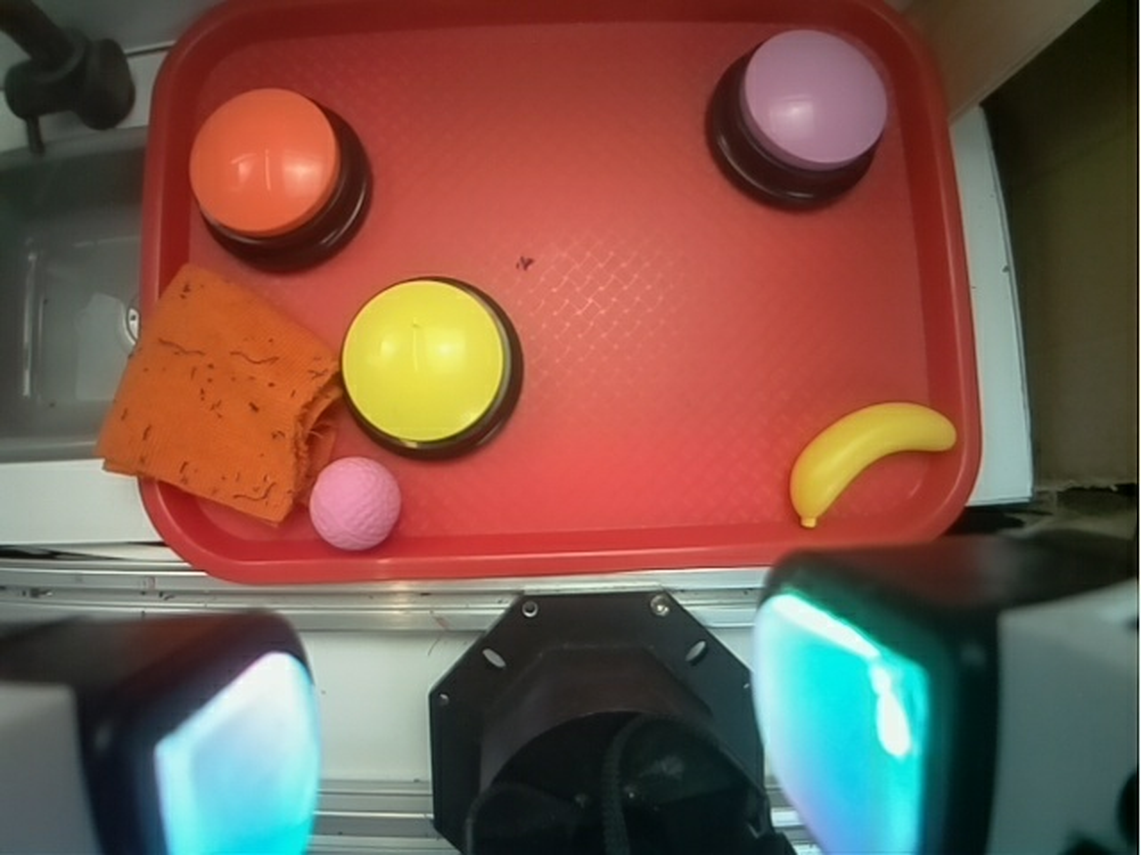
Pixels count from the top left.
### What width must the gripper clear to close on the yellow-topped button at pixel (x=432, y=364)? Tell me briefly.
About 7.9cm across.

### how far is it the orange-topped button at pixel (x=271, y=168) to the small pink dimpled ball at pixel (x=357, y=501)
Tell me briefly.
Close to 15.3cm.

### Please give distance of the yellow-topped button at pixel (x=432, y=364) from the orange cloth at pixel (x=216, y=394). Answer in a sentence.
It's about 9.6cm.

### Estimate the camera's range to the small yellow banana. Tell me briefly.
Roughly 26.4cm.

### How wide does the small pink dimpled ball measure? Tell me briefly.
Just about 3.9cm.

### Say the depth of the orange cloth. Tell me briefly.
About 25.3cm.

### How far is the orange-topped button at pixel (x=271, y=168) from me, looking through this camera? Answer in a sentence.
Its depth is about 25.5cm.

